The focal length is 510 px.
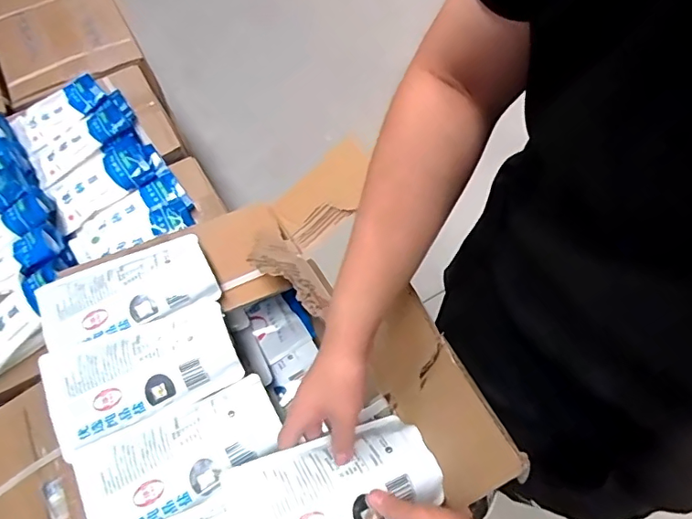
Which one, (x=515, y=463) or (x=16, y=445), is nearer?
(x=515, y=463)

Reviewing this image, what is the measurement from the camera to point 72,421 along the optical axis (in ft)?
1.764

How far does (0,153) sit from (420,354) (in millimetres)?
870

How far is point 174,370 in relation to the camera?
0.553m

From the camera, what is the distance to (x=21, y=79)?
43.55 inches

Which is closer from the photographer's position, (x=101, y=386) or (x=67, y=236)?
(x=101, y=386)

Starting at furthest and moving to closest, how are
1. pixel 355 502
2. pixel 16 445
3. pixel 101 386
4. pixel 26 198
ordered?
pixel 26 198 > pixel 16 445 > pixel 101 386 > pixel 355 502

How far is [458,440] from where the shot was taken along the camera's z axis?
48.6 cm

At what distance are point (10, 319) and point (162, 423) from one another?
0.400 meters

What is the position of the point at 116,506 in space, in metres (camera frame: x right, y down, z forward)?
(-0.218, 0.235, 0.490)

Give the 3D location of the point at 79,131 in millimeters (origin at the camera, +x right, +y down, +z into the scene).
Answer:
(-515, -248, 994)

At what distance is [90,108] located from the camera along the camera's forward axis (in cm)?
102.3

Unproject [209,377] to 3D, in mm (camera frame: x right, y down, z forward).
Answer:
(-148, 128, 558)

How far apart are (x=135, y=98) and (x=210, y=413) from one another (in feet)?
2.947

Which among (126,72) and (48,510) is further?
(126,72)

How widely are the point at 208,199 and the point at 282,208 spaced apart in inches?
11.79

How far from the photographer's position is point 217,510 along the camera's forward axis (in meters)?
0.491

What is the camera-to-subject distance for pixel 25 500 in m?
0.663

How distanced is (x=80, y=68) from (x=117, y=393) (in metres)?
0.919

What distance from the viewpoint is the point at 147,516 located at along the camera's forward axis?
487mm

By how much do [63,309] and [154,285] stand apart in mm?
110

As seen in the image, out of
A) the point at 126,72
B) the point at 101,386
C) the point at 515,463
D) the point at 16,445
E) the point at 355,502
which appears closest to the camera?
the point at 515,463

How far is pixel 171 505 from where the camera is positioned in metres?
0.492
